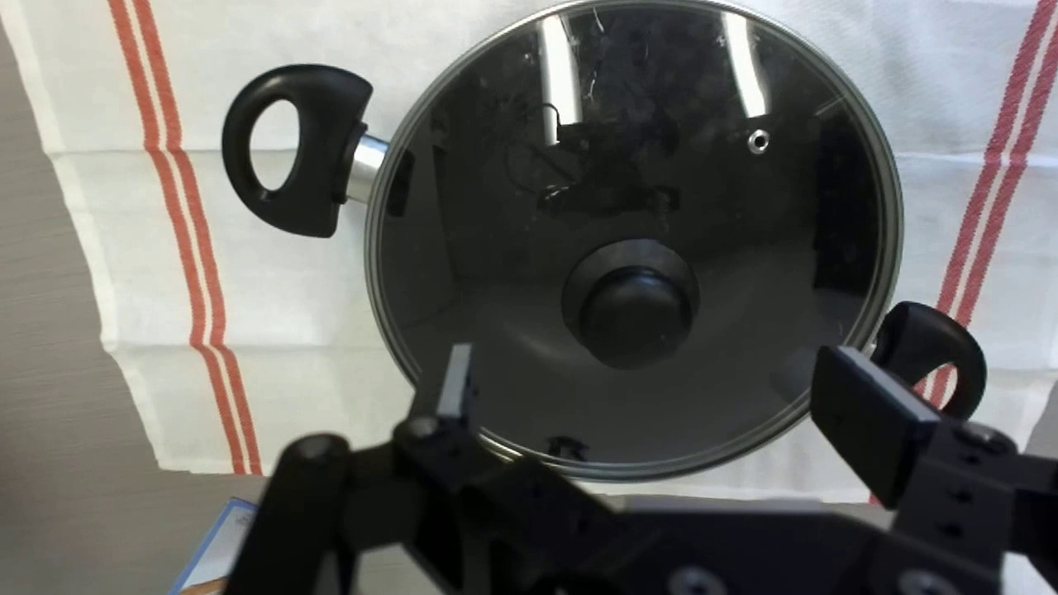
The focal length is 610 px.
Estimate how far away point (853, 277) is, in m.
0.281
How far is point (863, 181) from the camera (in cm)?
26.1
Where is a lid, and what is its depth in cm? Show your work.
Pixel: (496, 247)
Edge pixels: (367, 240), (900, 240)
Span in pixels = 900 - 367 = 533 px
Real span: about 24.6 cm
Depth = focal length * real span / span in pixels = 610 * 24.6 / 533 = 28.2 cm
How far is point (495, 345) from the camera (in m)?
0.300
